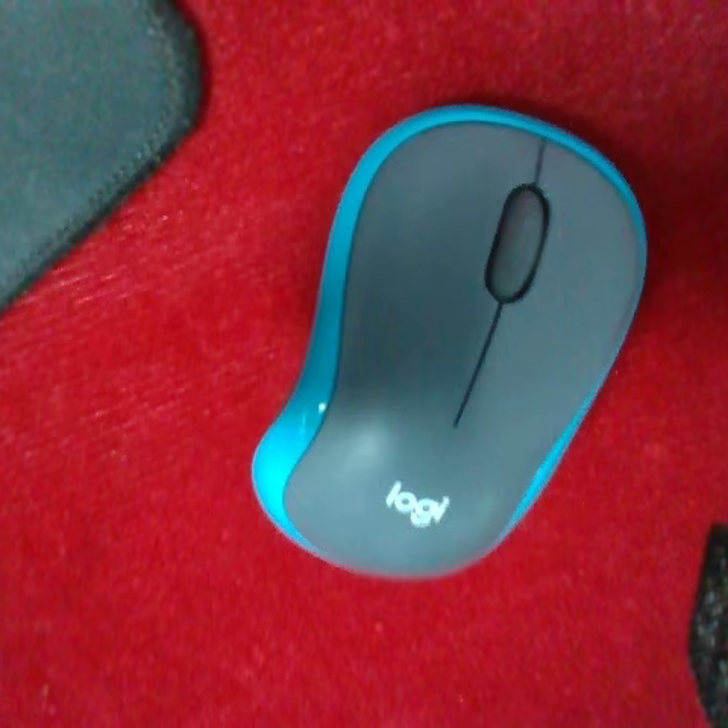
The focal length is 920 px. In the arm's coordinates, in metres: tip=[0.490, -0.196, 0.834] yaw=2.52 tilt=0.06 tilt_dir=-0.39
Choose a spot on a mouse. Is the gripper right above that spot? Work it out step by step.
Mouse: pixel (486, 258)
Spot straight below the gripper: (329, 415)
Error right in the picture ≈ 0.027 m
Error up in the picture ≈ 0.029 m
Picture right, in the arm's axes = (cos(yaw), sin(yaw)) = (cos(2.52), sin(2.52)) = (-0.813, 0.582)
Picture up, in the arm's axes = (-sin(yaw), cos(yaw)) = (-0.582, -0.813)
Move = error right × picture right + error up × picture up = 0.027 × (-0.813, 0.582) + 0.029 × (-0.582, -0.813) = (-0.039, -0.008) m
New position = tip + move = (0.490, -0.196) + (-0.039, -0.008) = (0.451, -0.204) m
Length of the move = √((-0.039)² + (-0.008)²) = 0.040 m
Lined up (within 0.02 m)? 0.040 ≥ 0.02, so no
